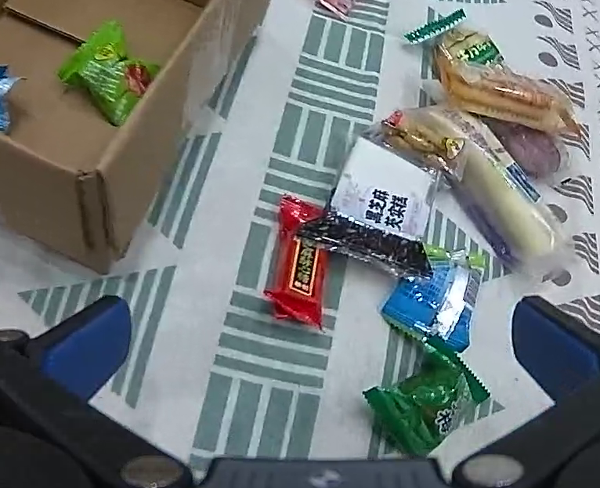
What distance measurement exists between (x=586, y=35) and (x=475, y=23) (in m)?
0.127

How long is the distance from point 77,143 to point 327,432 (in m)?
0.194

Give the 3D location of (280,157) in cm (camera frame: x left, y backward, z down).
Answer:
(1.1, -32.5, -4.9)

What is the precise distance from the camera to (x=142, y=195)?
244 millimetres

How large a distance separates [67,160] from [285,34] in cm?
16.9

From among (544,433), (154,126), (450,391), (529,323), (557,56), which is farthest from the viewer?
(557,56)

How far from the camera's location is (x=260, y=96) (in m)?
0.338

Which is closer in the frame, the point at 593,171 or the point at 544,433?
the point at 544,433

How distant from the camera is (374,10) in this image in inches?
15.60

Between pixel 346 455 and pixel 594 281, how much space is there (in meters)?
0.198

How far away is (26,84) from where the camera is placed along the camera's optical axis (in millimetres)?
294

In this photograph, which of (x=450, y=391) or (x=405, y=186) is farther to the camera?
(x=405, y=186)

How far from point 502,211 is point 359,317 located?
0.104 metres

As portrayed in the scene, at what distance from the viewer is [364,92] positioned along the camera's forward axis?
359 mm

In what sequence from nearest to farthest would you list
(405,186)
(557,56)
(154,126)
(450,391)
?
1. (154,126)
2. (450,391)
3. (405,186)
4. (557,56)

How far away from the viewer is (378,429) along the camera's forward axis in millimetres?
278

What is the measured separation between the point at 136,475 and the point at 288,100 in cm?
30.3

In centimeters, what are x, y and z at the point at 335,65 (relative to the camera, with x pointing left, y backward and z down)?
(-2.3, -36.5, -11.5)

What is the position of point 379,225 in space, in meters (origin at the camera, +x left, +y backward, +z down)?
(-0.039, -0.283, -0.009)

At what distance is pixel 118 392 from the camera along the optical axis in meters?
0.256

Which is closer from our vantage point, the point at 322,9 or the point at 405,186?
the point at 405,186

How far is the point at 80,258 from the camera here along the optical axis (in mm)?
239

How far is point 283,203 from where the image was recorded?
11.83 inches
